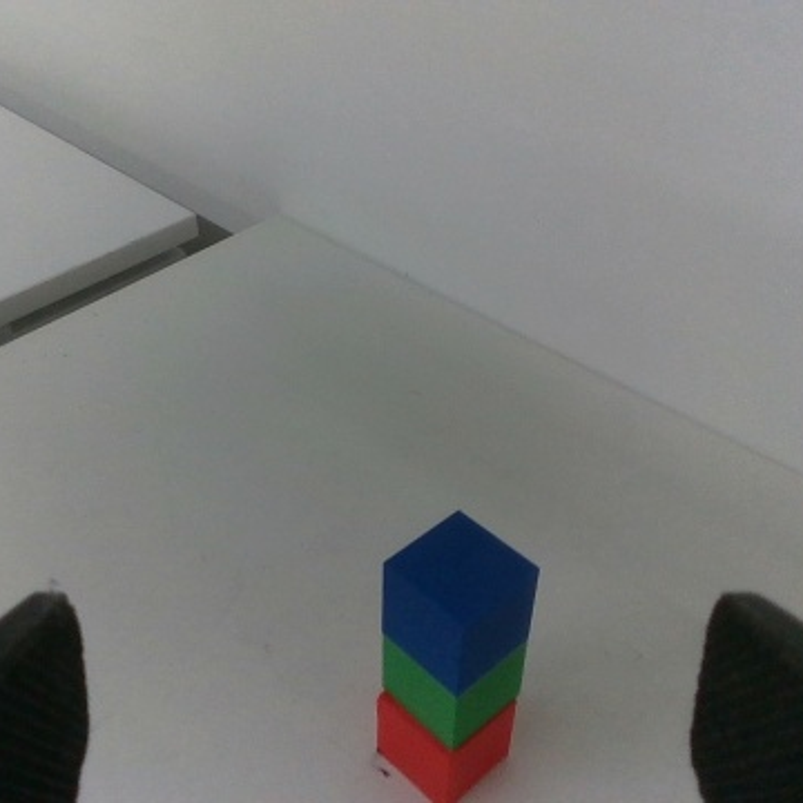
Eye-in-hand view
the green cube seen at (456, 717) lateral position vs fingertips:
Right by 5.0 cm.
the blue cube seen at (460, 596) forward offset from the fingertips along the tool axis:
27.9 cm.
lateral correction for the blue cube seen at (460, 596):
Right.
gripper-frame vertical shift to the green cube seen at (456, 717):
Down by 22.5 cm.
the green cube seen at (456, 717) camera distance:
46.8 cm.
